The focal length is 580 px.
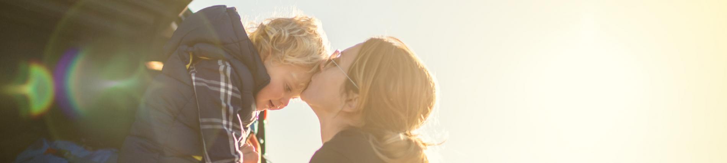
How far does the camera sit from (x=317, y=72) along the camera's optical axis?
8.72ft

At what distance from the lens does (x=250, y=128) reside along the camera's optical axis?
323cm

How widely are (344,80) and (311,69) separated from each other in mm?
432

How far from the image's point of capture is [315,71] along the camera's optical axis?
271cm

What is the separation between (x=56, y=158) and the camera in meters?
2.98

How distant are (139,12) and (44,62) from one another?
0.60 m

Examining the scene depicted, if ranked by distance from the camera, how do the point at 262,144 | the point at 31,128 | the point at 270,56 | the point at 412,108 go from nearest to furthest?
the point at 412,108, the point at 270,56, the point at 31,128, the point at 262,144

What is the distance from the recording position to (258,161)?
109 inches

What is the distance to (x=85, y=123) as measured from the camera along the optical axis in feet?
11.1

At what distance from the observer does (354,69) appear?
7.50 ft

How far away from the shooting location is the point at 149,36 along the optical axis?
3369mm

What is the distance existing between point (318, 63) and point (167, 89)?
697 millimetres

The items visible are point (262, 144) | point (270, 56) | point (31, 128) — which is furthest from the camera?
point (262, 144)

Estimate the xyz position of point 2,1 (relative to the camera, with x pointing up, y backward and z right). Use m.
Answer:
(0.40, -2.87, -1.79)

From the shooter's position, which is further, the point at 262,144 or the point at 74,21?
the point at 262,144

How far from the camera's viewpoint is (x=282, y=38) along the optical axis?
2705mm

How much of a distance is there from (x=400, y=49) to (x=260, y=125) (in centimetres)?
183

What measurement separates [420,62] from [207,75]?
2.88 ft

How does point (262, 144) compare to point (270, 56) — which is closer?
point (270, 56)

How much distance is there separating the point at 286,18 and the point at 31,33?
145 centimetres

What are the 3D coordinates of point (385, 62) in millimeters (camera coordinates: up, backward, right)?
(74, -2248, 86)

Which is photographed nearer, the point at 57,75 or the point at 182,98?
the point at 182,98

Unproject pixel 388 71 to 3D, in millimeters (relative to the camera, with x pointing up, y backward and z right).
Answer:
(39, -2232, 98)
